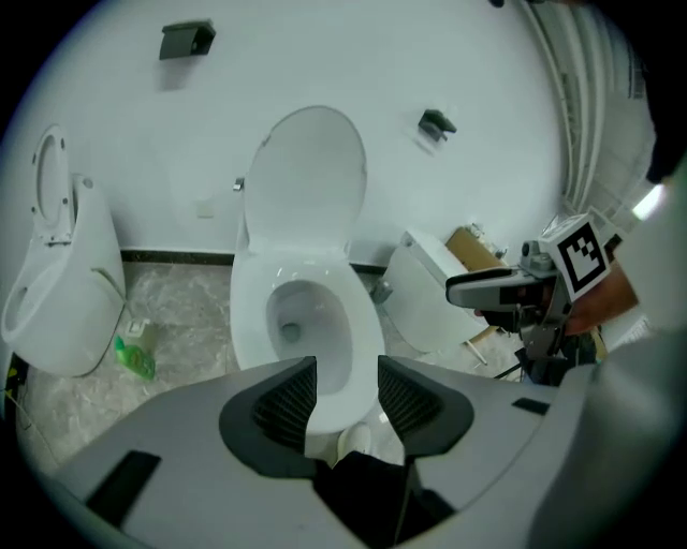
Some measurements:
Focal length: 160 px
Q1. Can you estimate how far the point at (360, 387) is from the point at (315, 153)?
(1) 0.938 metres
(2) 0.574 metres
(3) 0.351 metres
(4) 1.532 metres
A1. 2

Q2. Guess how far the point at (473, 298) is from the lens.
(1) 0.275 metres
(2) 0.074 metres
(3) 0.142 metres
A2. 3

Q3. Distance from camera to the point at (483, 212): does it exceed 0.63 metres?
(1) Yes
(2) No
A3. 1

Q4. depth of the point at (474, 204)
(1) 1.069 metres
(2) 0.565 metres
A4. 1

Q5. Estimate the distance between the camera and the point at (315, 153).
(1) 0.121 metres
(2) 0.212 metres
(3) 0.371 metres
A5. 3

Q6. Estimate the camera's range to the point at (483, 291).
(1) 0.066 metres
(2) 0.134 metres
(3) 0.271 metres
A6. 2

